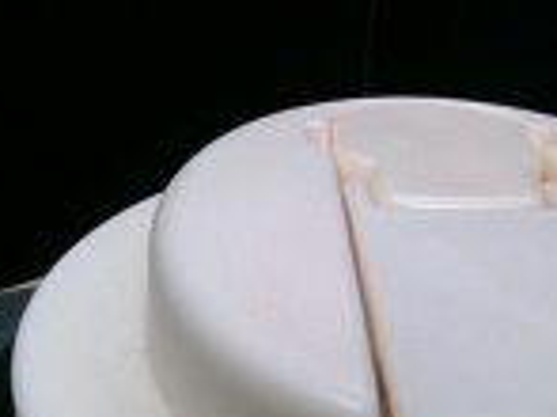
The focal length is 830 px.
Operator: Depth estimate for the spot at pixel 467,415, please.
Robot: About 5.4 cm.
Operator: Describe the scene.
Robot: A rounded white plastic object with a hinged-looking flap fills much of the view, with a wider white rounded part beneath it at the left. The background is almost entirely black, and the image is somewhat blurry.
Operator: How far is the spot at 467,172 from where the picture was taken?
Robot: About 8.3 cm.
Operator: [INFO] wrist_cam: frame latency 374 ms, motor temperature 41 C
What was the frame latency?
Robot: 374 ms
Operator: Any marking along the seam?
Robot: Brownish-orange discolouration
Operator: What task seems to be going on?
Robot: The camera seems to be viewing a round white plastic object up close, perhaps to open or handle it, but no clear action is visible.
